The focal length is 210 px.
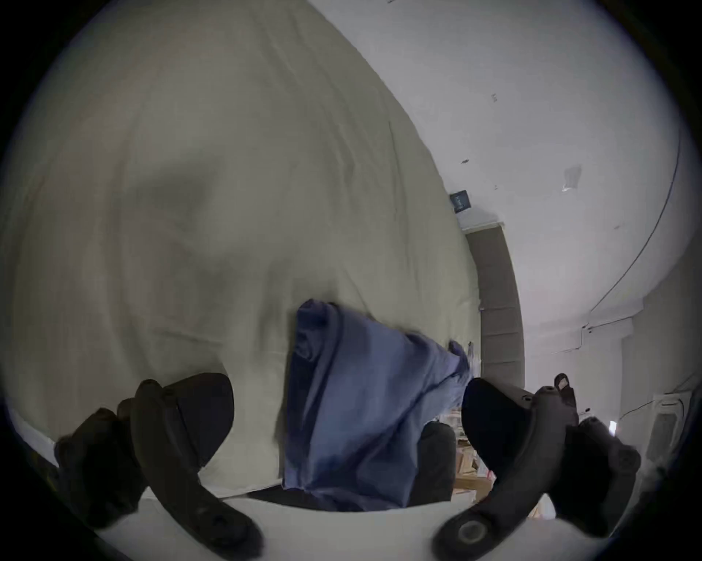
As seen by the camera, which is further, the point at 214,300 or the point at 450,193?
the point at 450,193

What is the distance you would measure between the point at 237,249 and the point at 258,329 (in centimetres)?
4.8

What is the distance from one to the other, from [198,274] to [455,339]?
647 millimetres

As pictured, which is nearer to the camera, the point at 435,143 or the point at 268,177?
the point at 268,177

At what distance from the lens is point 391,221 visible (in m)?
0.282

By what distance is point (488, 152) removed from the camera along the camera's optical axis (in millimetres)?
858

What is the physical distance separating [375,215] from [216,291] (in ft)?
0.655

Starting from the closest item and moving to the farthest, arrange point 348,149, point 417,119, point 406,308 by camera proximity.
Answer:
point 348,149 → point 406,308 → point 417,119

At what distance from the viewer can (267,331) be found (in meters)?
0.115

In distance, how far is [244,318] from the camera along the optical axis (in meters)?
0.105

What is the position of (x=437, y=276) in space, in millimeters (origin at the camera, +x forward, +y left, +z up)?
(452, -198, 11)

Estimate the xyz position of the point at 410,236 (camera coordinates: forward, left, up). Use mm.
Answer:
(338, -100, 77)

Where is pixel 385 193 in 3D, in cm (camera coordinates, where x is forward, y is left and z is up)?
(28.0, -4.9, 12.8)

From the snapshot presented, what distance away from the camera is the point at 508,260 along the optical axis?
3.677 ft

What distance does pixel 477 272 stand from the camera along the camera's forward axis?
1.214 metres

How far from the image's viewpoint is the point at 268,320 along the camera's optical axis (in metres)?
0.117

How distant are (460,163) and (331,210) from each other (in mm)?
1215

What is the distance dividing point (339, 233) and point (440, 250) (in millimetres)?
429

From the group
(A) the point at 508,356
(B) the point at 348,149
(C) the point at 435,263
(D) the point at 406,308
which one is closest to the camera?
(B) the point at 348,149

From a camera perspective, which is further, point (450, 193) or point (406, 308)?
point (450, 193)

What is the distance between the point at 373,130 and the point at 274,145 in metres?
0.252

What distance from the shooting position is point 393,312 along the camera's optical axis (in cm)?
24.9

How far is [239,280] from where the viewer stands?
0.106 metres
